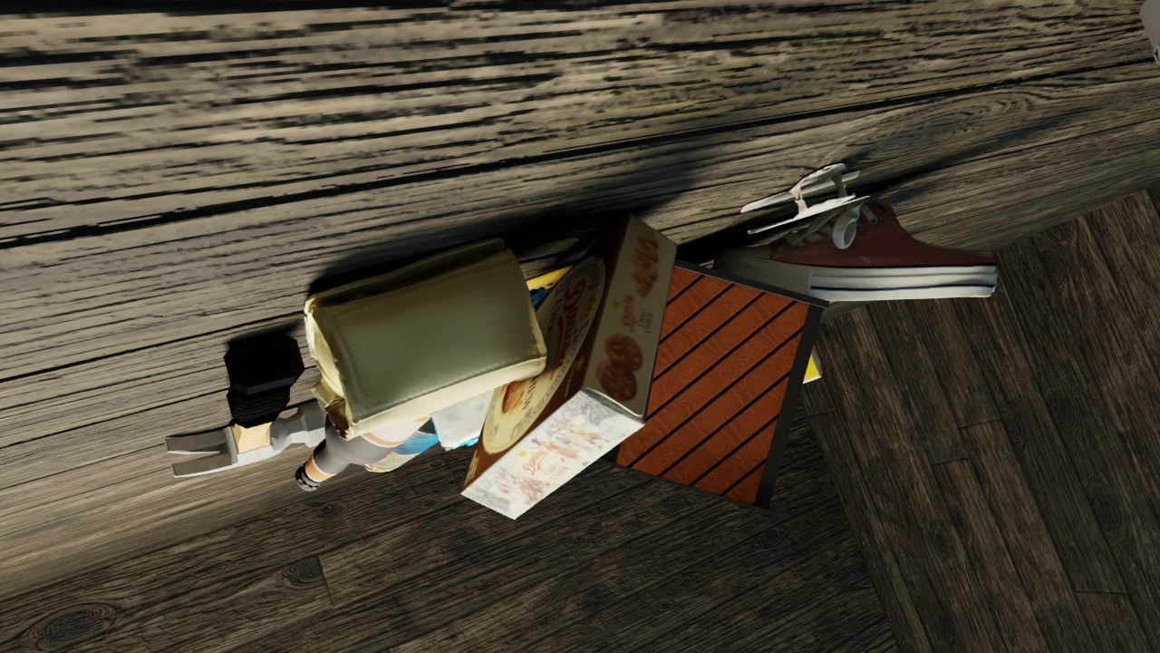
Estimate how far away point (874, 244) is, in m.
0.682
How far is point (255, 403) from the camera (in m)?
0.605
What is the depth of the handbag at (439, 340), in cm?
47.4
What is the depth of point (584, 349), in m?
0.486
